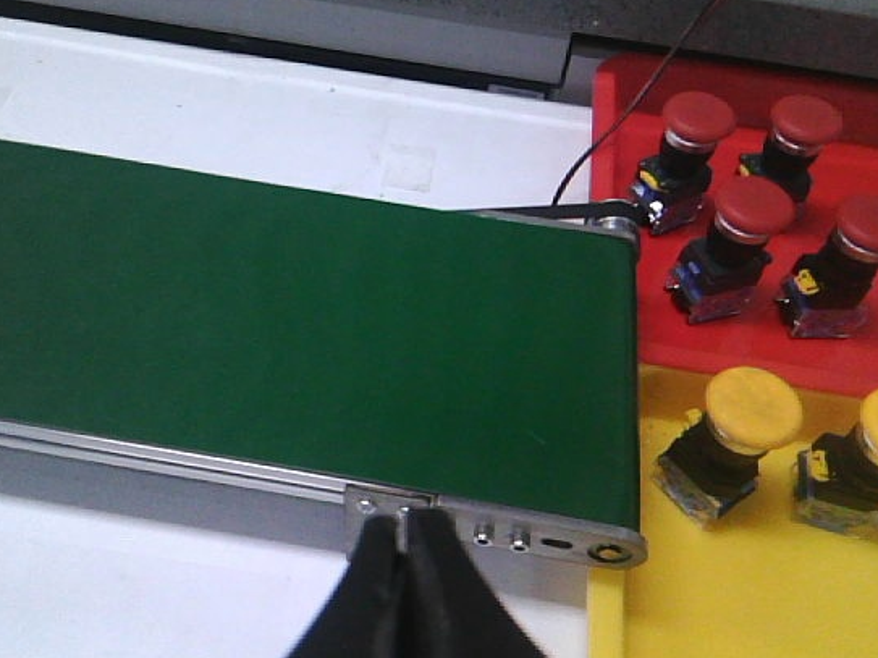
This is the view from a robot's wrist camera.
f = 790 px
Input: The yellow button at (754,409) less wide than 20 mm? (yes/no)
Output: no
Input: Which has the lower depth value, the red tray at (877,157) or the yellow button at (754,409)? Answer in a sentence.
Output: Looking at the red tray at (877,157) and the yellow button at (754,409), the camera sits closer to the yellow button.
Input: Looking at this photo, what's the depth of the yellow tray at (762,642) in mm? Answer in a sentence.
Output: The scene depth at the yellow tray at (762,642) is 333 mm.
